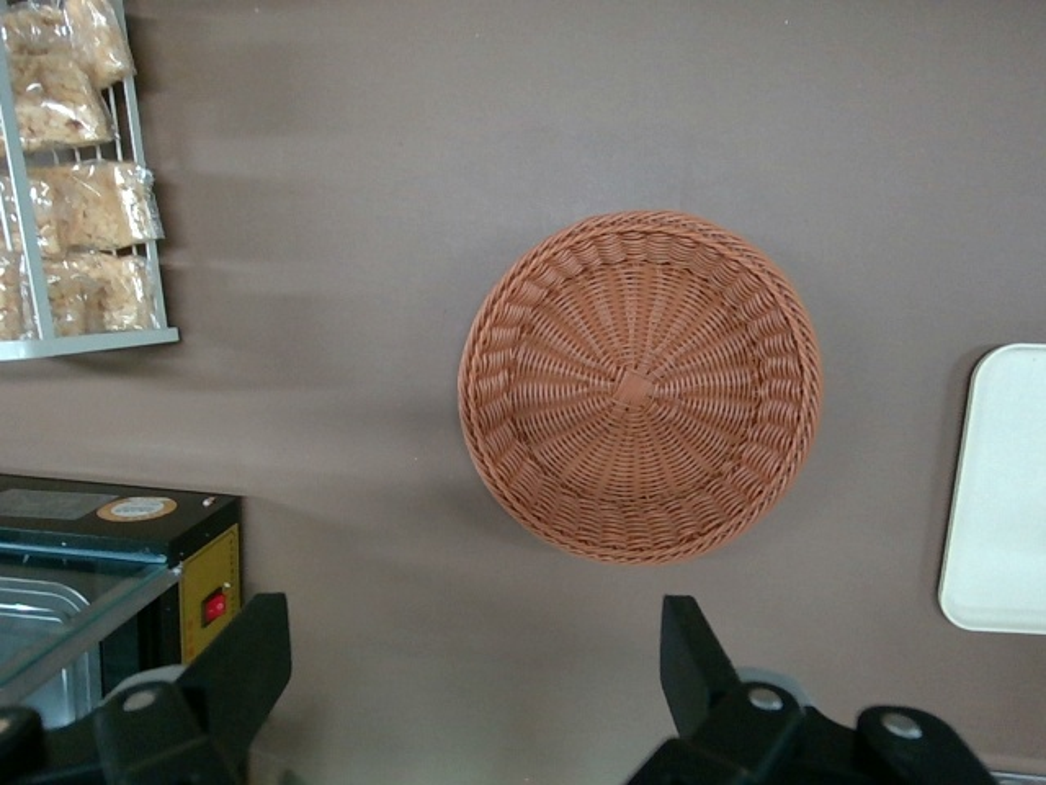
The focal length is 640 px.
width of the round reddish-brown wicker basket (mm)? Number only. 291
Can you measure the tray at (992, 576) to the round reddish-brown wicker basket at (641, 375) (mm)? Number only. 376
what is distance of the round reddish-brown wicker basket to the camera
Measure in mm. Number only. 560
